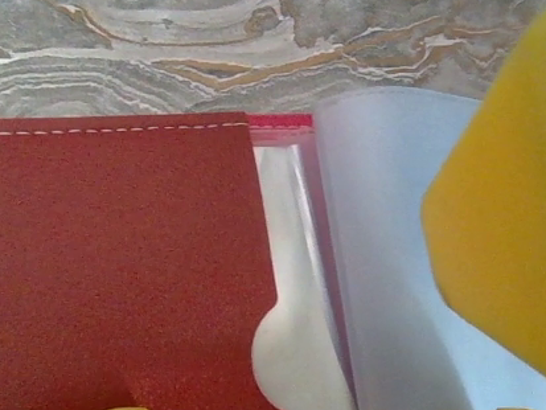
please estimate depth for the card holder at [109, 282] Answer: 100 mm
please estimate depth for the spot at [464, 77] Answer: 132 mm
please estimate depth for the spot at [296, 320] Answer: 103 mm
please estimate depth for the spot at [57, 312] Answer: 97 mm
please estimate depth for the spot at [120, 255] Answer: 101 mm
